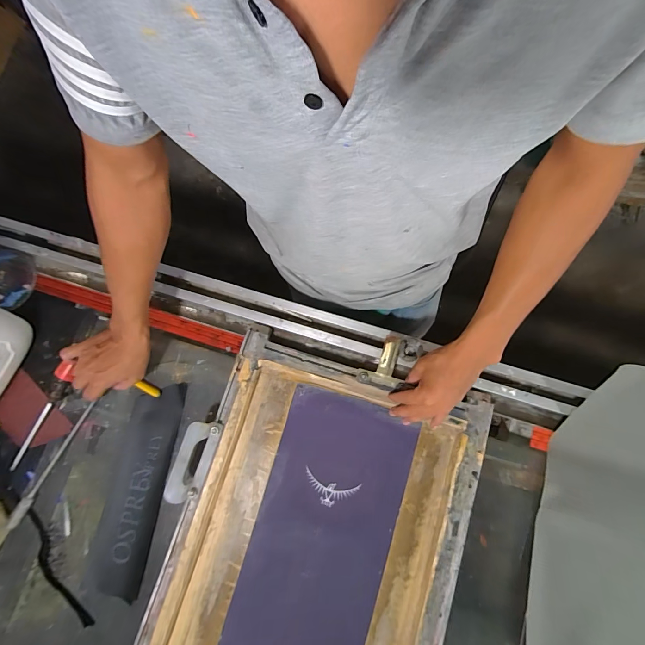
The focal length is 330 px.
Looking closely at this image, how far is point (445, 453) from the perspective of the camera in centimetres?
53.8

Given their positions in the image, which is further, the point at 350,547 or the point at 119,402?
the point at 119,402

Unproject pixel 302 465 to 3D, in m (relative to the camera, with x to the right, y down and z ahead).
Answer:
(-0.032, 0.235, 0.546)

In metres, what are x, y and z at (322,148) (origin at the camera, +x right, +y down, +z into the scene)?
(0.000, -0.125, 0.235)

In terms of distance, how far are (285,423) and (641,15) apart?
1.841ft

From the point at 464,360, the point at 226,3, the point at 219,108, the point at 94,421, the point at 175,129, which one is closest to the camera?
the point at 226,3

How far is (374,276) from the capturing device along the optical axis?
44.5cm

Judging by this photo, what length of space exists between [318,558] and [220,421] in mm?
262

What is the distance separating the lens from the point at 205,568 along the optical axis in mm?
520

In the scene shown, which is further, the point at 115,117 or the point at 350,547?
the point at 350,547

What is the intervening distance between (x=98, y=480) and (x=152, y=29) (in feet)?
2.031

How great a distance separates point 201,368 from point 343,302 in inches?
10.76

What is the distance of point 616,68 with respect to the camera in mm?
184

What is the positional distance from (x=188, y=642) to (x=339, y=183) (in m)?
0.667

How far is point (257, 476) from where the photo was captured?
0.544 metres

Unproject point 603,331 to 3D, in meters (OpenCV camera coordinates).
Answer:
(1.145, 0.038, 1.311)

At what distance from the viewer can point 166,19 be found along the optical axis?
179 millimetres

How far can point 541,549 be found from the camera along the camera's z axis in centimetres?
49.6

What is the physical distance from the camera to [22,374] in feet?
1.922

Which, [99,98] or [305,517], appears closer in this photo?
[99,98]

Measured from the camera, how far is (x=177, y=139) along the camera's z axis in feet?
0.934

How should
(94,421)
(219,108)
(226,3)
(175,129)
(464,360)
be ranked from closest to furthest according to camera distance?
1. (226,3)
2. (219,108)
3. (175,129)
4. (464,360)
5. (94,421)

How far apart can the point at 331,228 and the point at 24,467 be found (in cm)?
63.8
